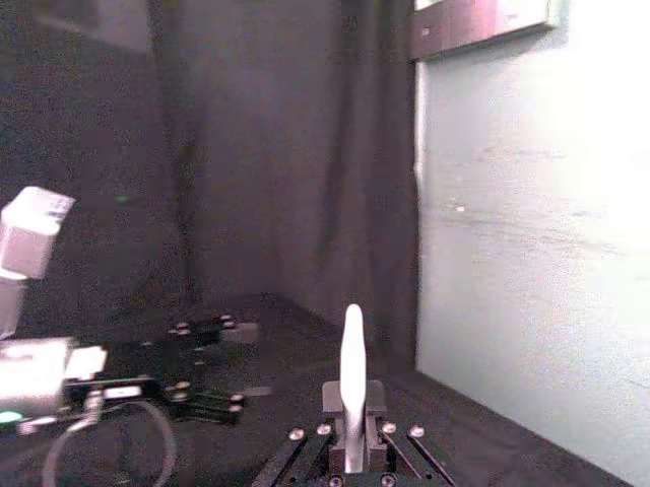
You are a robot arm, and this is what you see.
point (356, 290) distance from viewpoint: 90.1 centimetres
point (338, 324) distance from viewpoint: 90.8 centimetres
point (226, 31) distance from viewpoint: 70.1 centimetres
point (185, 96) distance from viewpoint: 69.8 centimetres
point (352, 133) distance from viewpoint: 82.2 centimetres
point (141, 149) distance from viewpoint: 68.2 centimetres
